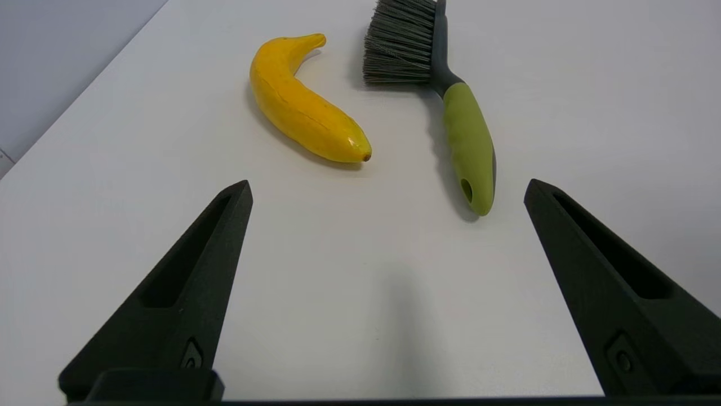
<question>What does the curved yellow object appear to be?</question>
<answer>A banana, possibly artificial</answer>
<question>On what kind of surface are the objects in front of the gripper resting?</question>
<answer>They are resting on a flat white surface.</answer>
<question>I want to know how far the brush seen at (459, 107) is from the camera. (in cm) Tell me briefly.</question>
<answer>Approximately 25.5 cm.</answer>
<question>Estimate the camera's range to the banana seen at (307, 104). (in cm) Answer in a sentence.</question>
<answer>The depth is 25.9 cm.</answer>
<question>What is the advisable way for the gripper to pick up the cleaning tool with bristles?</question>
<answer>It should grasp the tool firmly by its handle and avoid pressing on the bristles.</answer>
